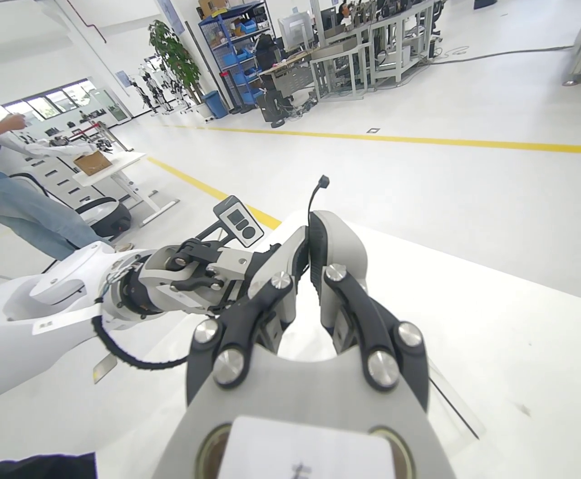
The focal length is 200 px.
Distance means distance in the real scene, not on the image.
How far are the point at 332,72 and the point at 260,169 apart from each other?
8.111 feet

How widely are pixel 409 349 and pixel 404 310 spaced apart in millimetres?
325

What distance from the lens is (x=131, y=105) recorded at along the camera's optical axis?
5236 millimetres

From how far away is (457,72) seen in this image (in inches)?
110.46

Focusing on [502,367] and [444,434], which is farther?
[502,367]

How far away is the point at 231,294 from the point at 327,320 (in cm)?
11.3

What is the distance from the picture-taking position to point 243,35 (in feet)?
12.999

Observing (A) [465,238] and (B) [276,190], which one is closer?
(A) [465,238]

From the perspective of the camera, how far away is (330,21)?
3.453m

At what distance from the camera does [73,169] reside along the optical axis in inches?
95.14

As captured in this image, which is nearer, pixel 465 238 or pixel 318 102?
pixel 465 238

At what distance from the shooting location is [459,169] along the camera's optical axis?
1.528 metres

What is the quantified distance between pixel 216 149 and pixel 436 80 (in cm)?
350.9

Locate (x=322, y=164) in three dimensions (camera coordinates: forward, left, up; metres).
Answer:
(2.153, -0.155, 0.628)

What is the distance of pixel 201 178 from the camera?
2790mm

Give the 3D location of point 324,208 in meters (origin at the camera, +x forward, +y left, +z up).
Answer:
(1.657, -0.137, 0.127)

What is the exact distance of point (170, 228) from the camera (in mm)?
2083
